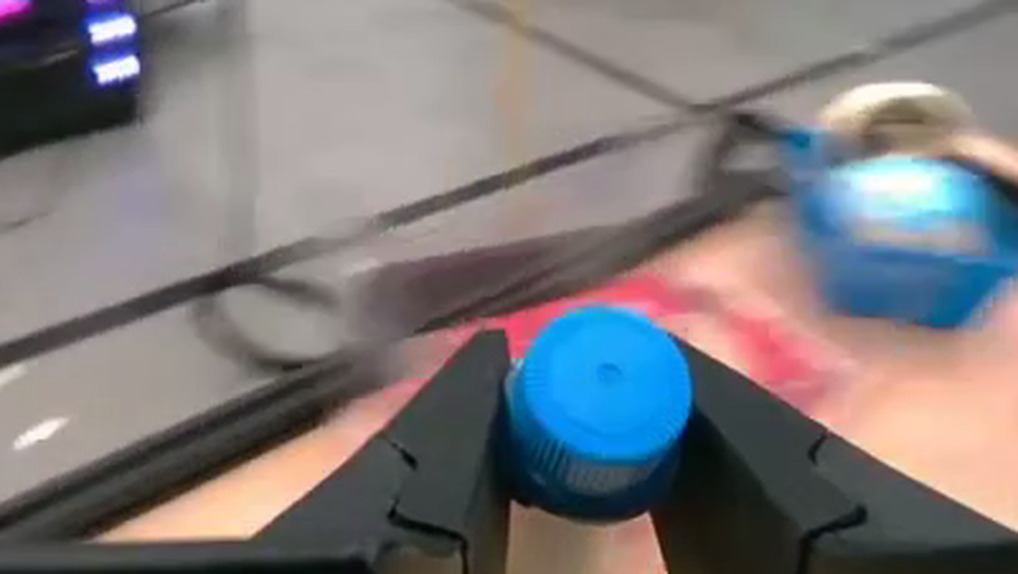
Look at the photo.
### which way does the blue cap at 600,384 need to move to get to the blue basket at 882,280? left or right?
right

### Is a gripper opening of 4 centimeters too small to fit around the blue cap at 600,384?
no

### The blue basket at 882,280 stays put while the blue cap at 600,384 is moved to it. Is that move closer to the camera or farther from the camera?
farther

